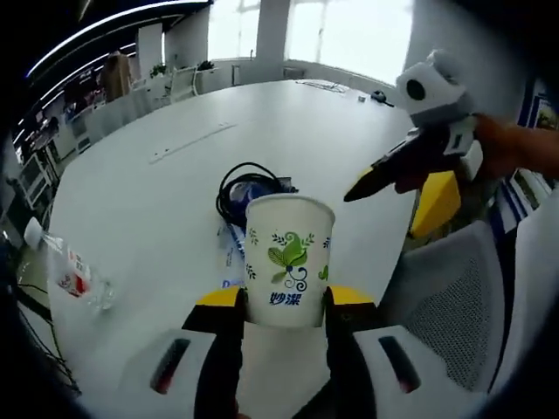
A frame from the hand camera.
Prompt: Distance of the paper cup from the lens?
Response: About 108mm.

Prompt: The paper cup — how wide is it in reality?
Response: About 51mm across.

